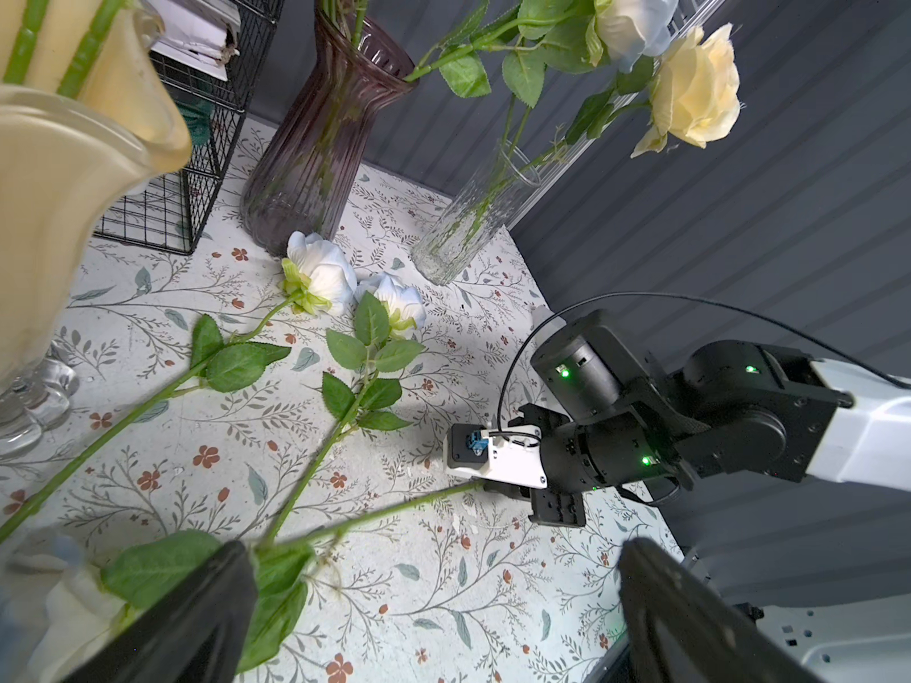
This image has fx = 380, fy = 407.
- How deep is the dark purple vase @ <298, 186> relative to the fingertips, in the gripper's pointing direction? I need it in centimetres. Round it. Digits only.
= 34
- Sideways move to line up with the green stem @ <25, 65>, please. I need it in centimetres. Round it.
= 15 to the left
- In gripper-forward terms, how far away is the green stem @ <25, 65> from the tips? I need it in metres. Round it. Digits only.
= 0.11
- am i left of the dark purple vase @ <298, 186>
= no
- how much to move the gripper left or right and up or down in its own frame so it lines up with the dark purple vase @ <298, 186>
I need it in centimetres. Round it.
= 13 to the left, 5 up
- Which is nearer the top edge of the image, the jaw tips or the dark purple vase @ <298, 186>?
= the dark purple vase @ <298, 186>
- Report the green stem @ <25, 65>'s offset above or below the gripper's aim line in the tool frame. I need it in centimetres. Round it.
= 11 up
